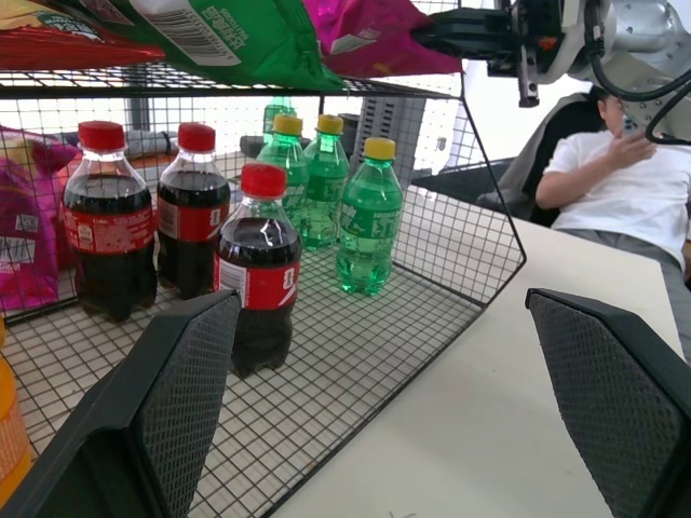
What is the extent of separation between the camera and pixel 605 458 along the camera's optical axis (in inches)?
2.94

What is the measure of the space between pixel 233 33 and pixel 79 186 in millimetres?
195

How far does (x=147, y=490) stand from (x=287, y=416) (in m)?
0.239

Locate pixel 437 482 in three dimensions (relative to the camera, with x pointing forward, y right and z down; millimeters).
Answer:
(261, 58, 137)

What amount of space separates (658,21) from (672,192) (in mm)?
986

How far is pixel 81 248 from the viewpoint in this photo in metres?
0.305

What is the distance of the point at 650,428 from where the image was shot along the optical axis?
0.064 metres

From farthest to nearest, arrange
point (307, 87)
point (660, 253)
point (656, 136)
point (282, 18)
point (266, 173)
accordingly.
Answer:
point (660, 253) > point (656, 136) > point (266, 173) > point (307, 87) > point (282, 18)

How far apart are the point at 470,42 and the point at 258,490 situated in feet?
1.089

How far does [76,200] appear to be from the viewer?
0.291 m

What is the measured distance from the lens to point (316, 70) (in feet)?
0.701

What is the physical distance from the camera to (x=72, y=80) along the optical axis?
155mm

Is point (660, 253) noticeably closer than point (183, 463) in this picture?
No

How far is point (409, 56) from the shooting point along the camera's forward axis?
31.9cm

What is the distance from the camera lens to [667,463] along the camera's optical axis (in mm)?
61

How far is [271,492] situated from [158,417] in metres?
0.207

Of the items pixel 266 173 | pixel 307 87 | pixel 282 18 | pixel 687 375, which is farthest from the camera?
pixel 266 173

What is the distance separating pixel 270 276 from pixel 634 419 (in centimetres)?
23.3

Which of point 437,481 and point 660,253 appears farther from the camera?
point 660,253

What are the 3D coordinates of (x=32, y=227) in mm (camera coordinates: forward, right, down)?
(357, -266, -31)

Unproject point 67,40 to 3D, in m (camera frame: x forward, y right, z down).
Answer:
(0.129, -0.086, -0.069)

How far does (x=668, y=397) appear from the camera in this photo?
60mm

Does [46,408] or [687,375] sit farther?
[46,408]
